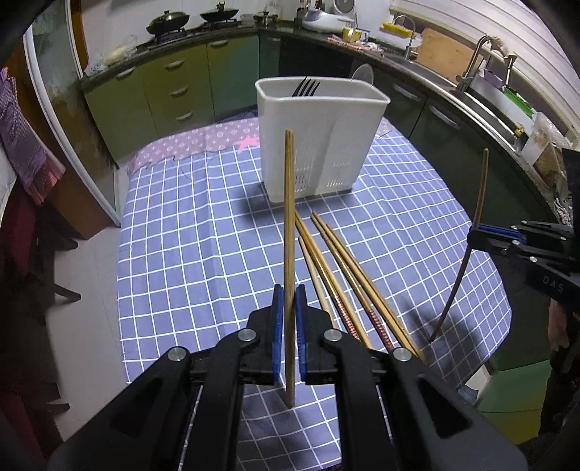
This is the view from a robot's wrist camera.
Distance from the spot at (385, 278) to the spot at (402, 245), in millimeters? A string stretched from the spot at (402, 245) to the spot at (385, 278) would measure 62 mm.
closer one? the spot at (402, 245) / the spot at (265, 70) Of the spot at (402, 245) and the spot at (265, 70), the lower depth value goes to the spot at (402, 245).
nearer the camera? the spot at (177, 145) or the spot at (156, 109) Of the two, the spot at (177, 145) and the spot at (156, 109), the one nearest the camera is the spot at (177, 145).
